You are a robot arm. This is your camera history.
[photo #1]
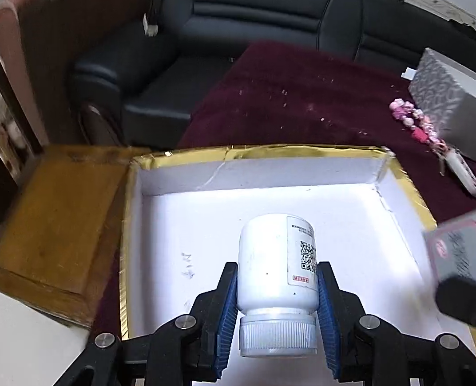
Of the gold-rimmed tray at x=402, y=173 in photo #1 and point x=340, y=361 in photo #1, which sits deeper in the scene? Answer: The gold-rimmed tray at x=402, y=173 in photo #1.
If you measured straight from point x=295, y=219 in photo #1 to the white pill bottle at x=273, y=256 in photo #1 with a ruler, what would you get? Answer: Approximately 0.020m.
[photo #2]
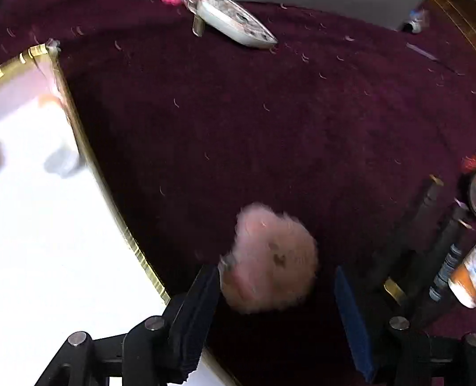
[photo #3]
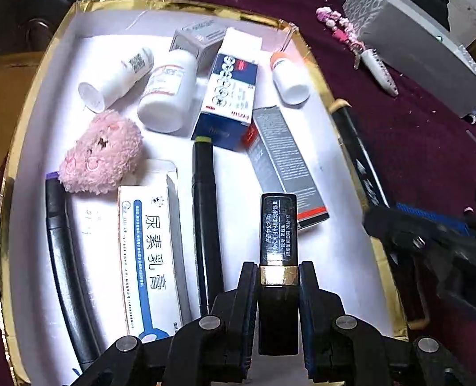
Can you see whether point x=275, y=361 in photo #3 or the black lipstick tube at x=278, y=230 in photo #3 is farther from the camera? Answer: Point x=275, y=361 in photo #3.
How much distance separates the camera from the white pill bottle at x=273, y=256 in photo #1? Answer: Approximately 0.098m.
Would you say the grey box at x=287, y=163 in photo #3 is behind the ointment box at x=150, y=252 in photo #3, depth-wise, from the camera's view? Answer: Yes.
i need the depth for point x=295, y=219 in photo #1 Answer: Approximately 0.108m.
